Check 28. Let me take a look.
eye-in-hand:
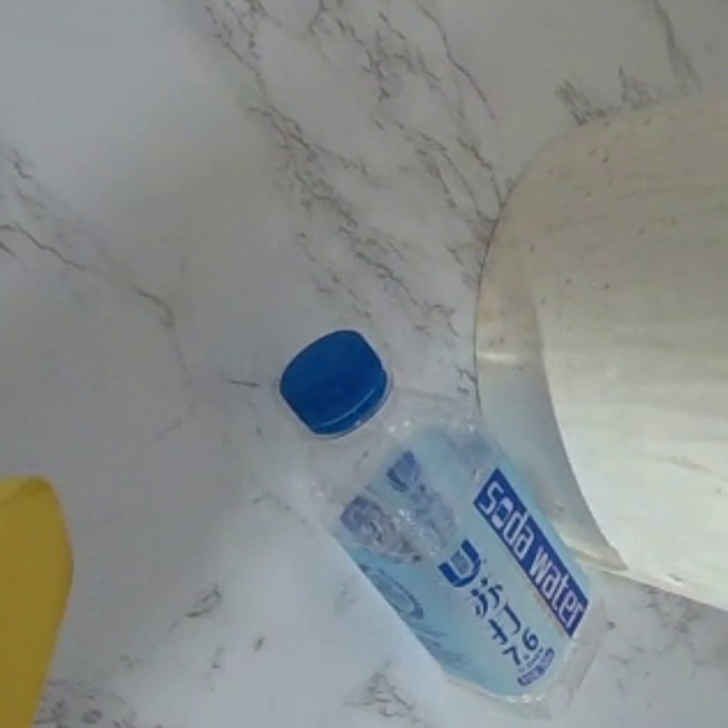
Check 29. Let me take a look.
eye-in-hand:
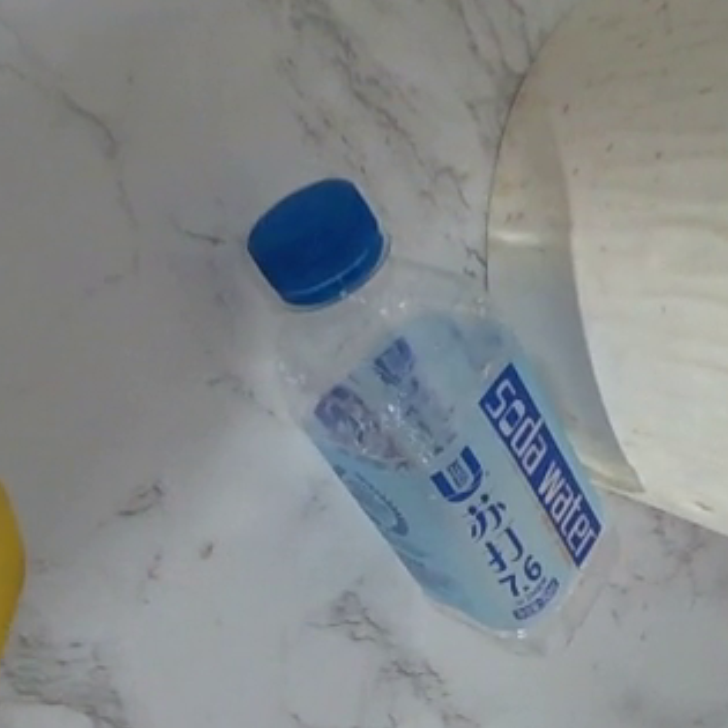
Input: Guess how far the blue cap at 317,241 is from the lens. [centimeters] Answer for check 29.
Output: 22.5 cm.
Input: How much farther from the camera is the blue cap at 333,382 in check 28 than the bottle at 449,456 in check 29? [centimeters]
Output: 4.9 cm.
